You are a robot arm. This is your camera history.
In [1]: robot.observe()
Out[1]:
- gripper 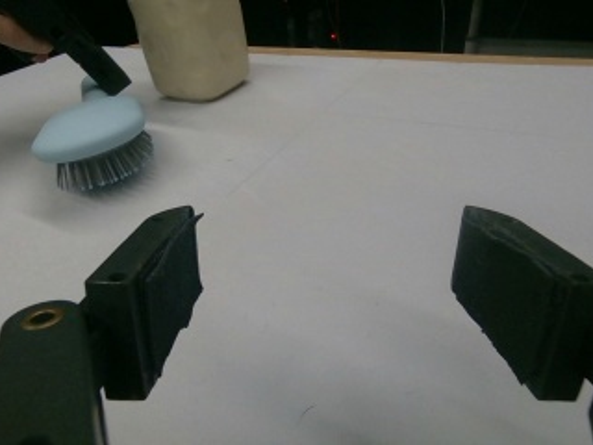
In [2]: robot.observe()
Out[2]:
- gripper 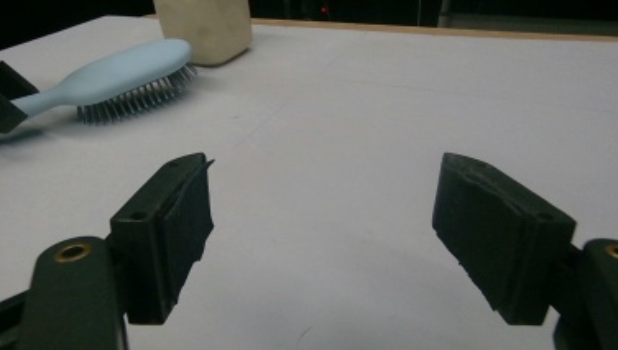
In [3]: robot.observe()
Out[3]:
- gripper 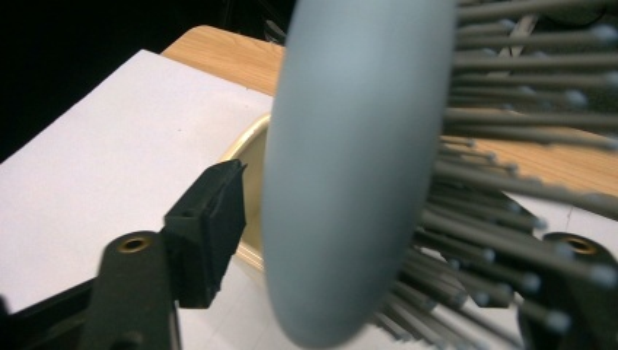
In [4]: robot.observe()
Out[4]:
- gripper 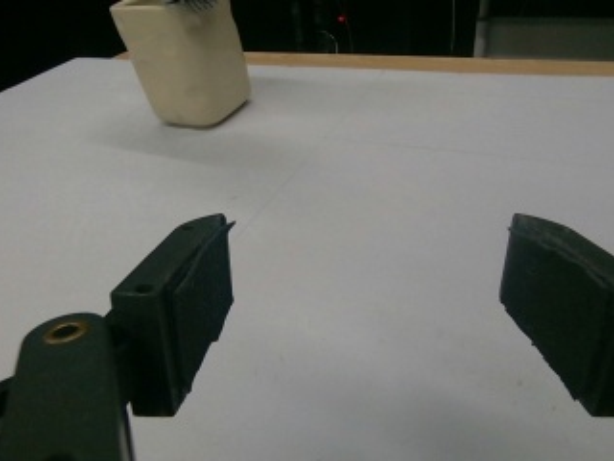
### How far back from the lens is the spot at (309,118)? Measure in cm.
38.1 cm

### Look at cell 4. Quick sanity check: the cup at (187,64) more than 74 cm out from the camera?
no

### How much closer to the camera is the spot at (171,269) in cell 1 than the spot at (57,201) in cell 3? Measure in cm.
23.4 cm

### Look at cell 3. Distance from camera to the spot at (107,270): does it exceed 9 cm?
no

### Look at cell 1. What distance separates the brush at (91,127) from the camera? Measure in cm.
24.3 cm

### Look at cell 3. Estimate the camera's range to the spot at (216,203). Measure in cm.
7.9 cm

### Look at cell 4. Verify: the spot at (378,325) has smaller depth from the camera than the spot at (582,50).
yes

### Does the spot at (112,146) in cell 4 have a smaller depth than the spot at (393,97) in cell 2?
no

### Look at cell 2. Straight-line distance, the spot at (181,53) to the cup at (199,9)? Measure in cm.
7.0 cm

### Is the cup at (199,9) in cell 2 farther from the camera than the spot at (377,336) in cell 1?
yes

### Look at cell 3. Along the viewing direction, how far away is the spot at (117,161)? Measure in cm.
33.1 cm

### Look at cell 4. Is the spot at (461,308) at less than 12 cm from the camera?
no

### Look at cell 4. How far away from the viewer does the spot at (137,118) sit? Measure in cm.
44.9 cm

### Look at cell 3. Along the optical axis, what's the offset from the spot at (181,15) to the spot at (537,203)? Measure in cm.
-95.3 cm

